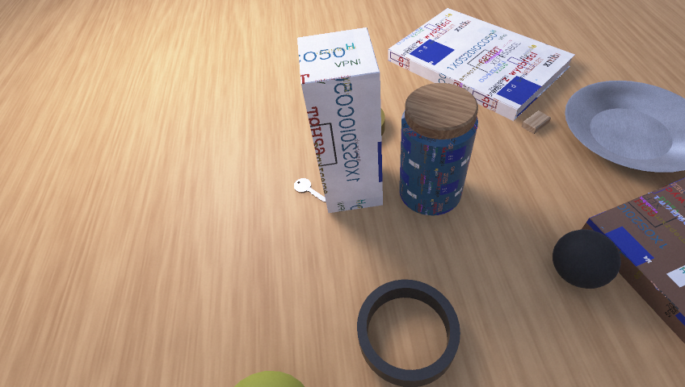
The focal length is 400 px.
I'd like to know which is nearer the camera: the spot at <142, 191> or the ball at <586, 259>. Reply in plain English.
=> I'd say the ball at <586, 259>.
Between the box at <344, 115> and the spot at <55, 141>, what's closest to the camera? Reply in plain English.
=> The box at <344, 115> sits closer.
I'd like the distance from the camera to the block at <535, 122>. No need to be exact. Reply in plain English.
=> Roughly 53 cm from the viewpoint.
